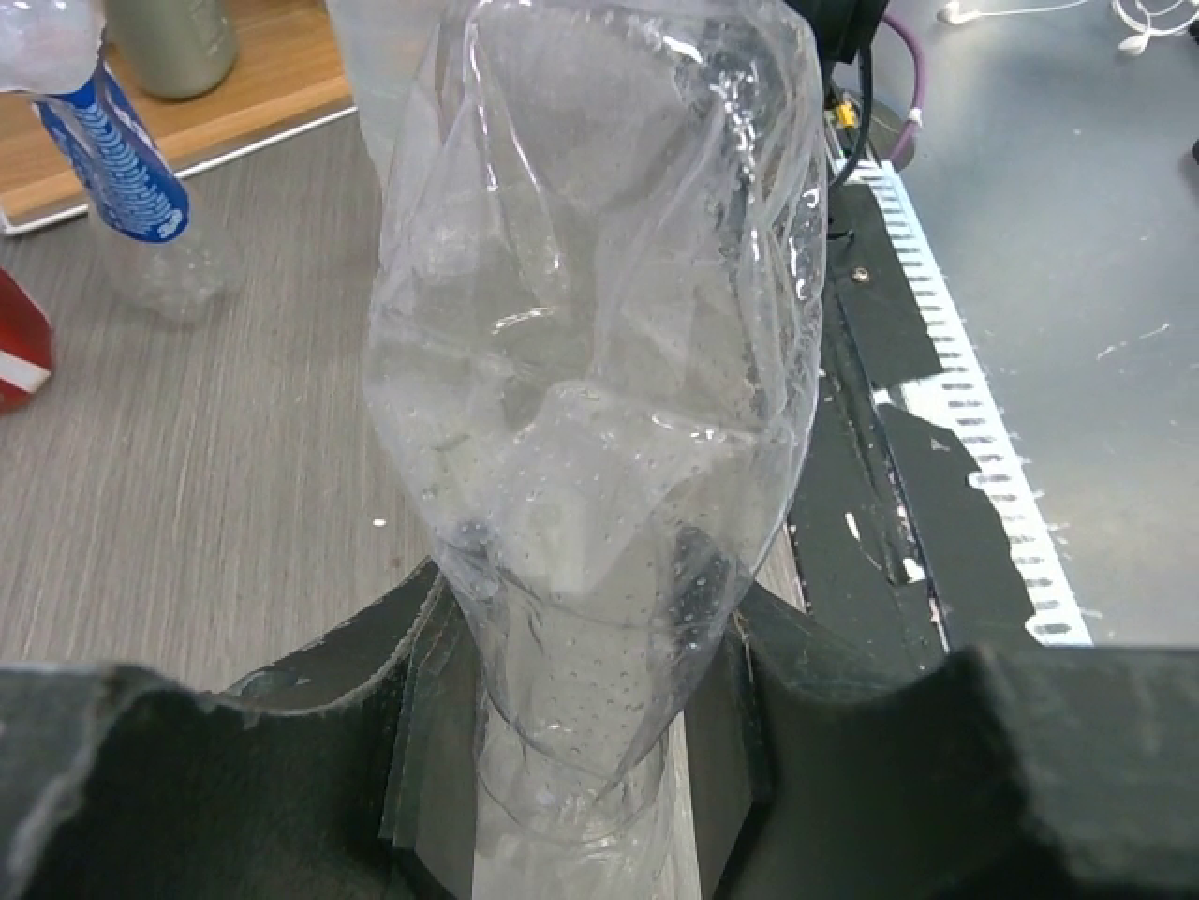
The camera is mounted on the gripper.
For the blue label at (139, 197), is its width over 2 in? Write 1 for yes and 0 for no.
0
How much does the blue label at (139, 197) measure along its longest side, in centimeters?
About 6.8 cm
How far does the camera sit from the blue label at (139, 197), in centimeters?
About 31.0 cm
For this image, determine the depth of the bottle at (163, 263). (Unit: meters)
About 0.343 m
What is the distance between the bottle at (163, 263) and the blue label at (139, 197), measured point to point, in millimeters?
About 40 mm
